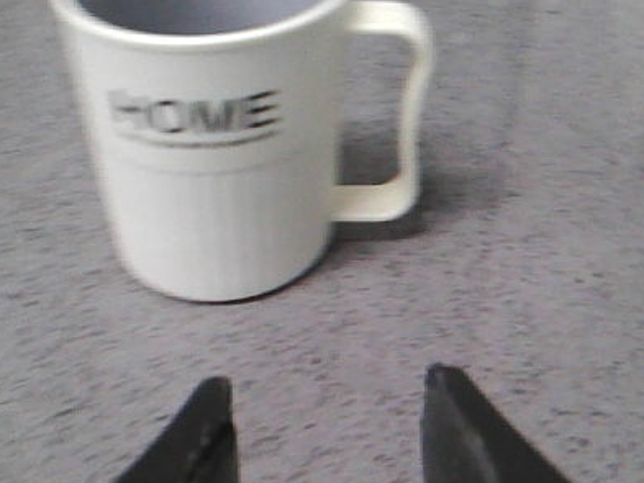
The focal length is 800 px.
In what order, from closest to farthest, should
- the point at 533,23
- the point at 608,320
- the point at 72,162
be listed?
the point at 608,320
the point at 72,162
the point at 533,23

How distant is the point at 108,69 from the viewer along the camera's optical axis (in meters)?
0.210

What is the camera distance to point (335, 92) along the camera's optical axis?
237 millimetres

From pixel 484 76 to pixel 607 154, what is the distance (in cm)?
7.6

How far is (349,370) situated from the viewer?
244 millimetres

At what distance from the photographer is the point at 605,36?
407 millimetres

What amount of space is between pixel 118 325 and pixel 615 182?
19.4 centimetres

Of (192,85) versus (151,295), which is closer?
(192,85)

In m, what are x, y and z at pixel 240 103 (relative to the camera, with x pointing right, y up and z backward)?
(-0.022, 0.037, -0.213)

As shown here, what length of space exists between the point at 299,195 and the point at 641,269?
0.122 m

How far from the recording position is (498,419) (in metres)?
0.098

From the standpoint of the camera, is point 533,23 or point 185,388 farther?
point 533,23

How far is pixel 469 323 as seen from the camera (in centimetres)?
25.8

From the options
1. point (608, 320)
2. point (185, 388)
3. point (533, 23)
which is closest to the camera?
point (185, 388)

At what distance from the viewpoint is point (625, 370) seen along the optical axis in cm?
24.4

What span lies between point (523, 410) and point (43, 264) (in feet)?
0.542

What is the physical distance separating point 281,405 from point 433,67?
0.682 ft

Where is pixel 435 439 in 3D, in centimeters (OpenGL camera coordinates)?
(1.4, -2.5, -10.3)

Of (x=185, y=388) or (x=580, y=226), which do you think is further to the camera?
(x=580, y=226)

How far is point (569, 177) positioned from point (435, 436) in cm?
23.5

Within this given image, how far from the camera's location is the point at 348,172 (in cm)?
31.8

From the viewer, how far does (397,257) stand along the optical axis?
0.282 metres

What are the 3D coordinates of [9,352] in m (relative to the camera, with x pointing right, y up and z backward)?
(-0.096, -0.034, -0.250)
